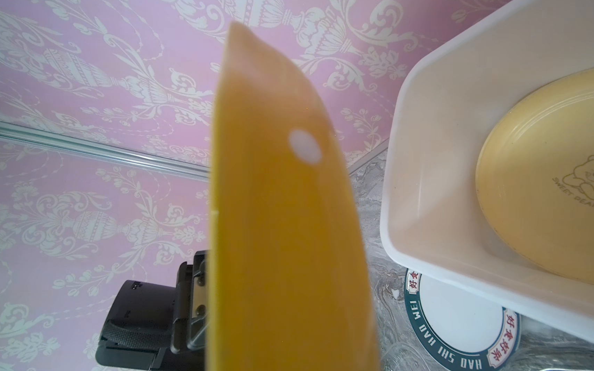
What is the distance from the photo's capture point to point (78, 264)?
0.66 m

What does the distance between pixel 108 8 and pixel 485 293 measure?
1.888 feet

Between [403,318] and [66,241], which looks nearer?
[403,318]

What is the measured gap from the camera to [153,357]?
23.6 centimetres

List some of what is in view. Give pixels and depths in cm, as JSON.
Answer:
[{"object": "pale yellow bear plate", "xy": [559, 186], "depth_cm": 24.6}]

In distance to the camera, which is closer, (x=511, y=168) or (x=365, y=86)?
(x=511, y=168)

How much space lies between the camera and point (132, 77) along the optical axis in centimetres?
49.5

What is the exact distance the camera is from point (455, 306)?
0.35 metres

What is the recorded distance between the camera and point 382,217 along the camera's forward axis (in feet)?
0.96

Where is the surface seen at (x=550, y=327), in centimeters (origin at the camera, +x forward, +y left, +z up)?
(25.3, -29.5, -15.4)

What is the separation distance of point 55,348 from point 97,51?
0.65m

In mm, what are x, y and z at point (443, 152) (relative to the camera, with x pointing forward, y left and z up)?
(312, -202, 42)

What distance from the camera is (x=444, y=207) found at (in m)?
0.31

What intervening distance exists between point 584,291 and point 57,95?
938 millimetres

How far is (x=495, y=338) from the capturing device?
296mm

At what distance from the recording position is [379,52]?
1.292ft

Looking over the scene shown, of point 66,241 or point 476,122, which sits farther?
point 66,241

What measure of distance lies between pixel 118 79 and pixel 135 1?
0.20 meters
